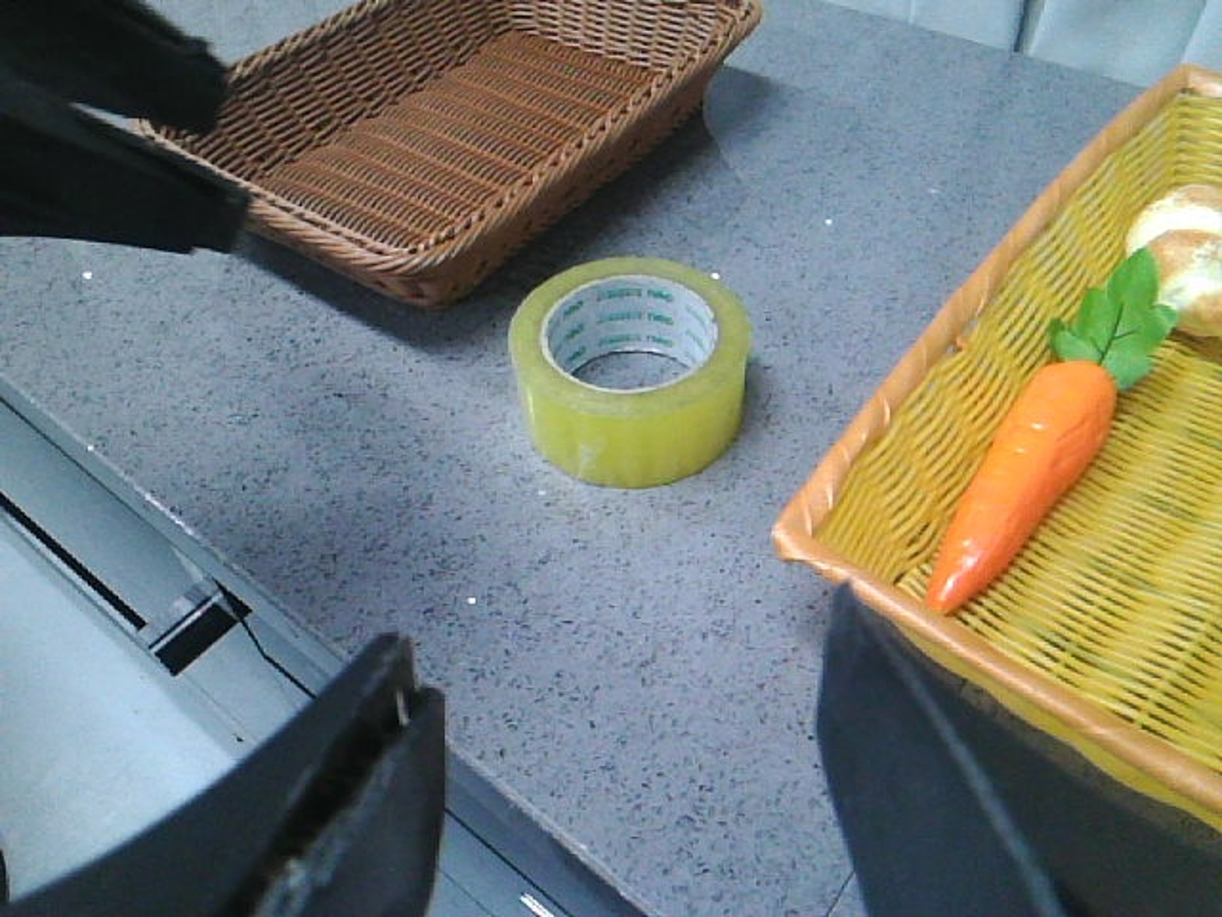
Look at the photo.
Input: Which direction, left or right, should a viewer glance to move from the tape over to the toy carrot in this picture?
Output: right
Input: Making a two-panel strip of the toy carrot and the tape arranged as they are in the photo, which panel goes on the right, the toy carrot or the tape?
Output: the toy carrot
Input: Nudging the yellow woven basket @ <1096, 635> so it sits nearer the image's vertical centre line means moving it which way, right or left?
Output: left
